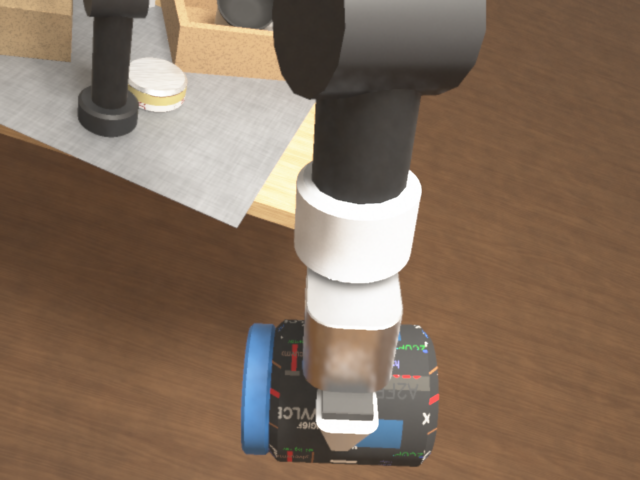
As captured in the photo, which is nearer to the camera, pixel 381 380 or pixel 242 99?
pixel 381 380

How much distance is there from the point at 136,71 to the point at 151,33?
16.4 cm

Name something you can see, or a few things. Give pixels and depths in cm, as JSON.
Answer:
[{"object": "jar", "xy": [293, 402], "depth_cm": 33.7}]

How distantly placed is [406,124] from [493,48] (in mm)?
2791

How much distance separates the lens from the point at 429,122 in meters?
2.277

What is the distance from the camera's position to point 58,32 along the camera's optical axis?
2.815 ft

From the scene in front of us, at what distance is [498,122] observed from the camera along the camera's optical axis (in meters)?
2.411

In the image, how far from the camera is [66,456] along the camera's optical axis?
46.21 inches

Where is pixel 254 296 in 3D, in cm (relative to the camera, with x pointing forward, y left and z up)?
(154.0, 15.7, -13.5)

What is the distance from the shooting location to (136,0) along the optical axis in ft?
2.293

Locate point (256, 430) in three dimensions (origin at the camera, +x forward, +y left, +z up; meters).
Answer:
(0.342, 0.034, -0.101)

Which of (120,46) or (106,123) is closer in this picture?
(120,46)

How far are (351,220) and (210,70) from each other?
75.8 cm

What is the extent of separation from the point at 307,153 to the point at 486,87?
6.113 ft

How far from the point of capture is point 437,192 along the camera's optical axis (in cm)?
201.6

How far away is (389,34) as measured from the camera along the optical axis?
0.717 ft

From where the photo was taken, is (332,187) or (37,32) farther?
(37,32)

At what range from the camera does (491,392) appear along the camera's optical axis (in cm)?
154.4
